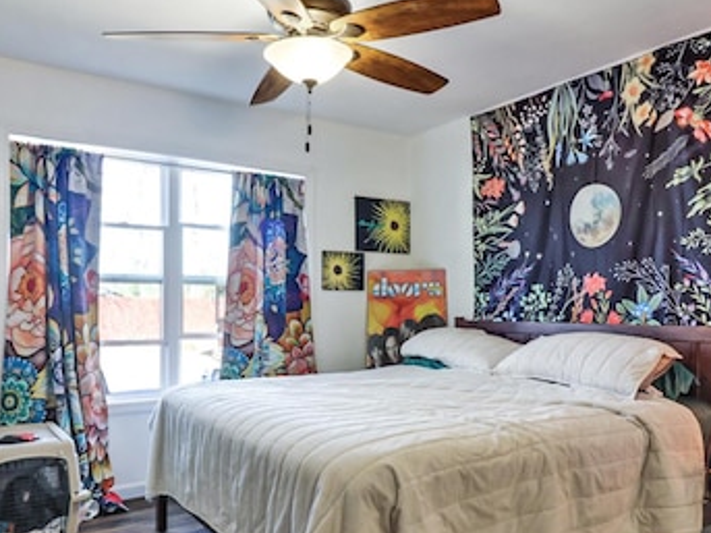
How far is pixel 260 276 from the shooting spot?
4.08 metres

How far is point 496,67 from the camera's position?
3.40 meters

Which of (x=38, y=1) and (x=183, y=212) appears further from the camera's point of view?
(x=183, y=212)

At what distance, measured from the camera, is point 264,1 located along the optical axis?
6.63ft

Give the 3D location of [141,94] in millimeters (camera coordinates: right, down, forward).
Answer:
(-1262, -1012, 3737)

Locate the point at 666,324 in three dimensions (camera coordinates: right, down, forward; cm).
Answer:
(157, 30, 302)

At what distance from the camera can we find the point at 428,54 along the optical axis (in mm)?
3213

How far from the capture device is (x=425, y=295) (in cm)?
444

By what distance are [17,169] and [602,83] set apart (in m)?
3.24

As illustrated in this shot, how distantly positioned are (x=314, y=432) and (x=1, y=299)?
222 cm

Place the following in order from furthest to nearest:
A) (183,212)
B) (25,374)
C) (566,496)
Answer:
1. (183,212)
2. (25,374)
3. (566,496)

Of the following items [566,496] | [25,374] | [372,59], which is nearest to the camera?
[566,496]

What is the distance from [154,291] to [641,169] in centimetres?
294

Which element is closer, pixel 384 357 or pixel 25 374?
pixel 25 374

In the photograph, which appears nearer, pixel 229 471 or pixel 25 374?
pixel 229 471

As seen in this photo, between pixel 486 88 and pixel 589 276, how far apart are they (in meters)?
1.29

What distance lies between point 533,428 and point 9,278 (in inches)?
112

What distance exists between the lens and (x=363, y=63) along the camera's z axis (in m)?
2.49

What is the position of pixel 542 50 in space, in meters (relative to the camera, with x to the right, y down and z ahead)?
(0.96, -1.10, 3.17)

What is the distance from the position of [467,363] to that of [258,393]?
4.41 feet

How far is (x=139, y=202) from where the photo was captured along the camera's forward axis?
390 cm

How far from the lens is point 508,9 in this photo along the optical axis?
8.92ft

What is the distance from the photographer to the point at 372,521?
1586 mm
